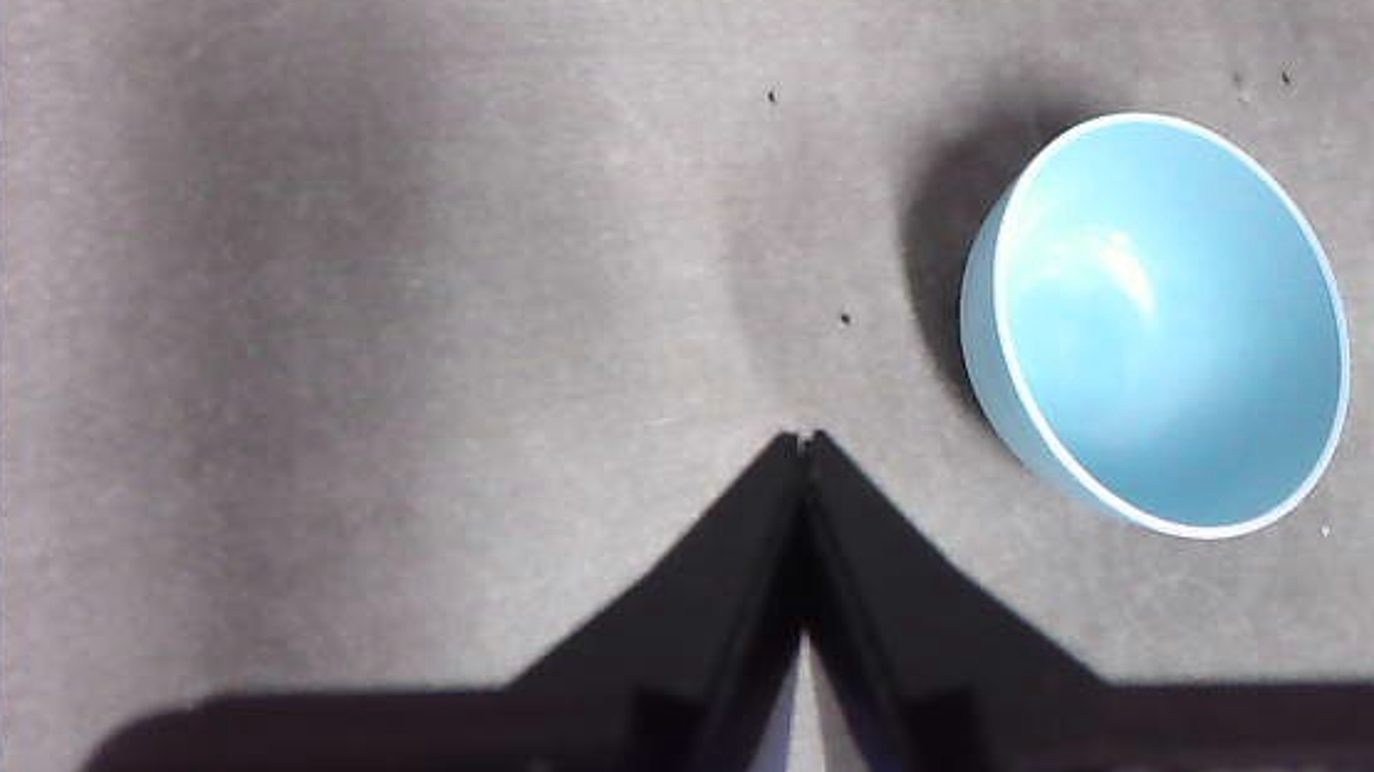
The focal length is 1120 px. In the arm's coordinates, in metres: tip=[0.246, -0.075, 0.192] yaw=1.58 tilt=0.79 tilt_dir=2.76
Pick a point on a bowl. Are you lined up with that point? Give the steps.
Bowl: pixel (1159, 320)
Spot straight below the gripper: (549, 601)
Gap right in the image ≈ 0.189 m
Gap up in the image ≈ 0.089 m
Image right, in the arm's axes = (cos(yaw), sin(yaw)) = (cos(1.58), sin(1.58)) = (-0.009, 1.000)
Image up, in the arm's axes = (-sin(yaw), cos(yaw)) = (-1.000, -0.009)
Move = gap right × image right + gap up × image up = 0.189 × (-0.009, 1.000) + 0.089 × (-1.000, -0.009) = (-0.091, 0.188) m
Target = tip + move = (0.246, -0.075) + (-0.091, 0.188) = (0.155, 0.113) m
Length of the move = √((-0.091)² + 0.188²) = 0.209 m
Lined up (within 0.02 m)? 0.209 ≥ 0.02, so no
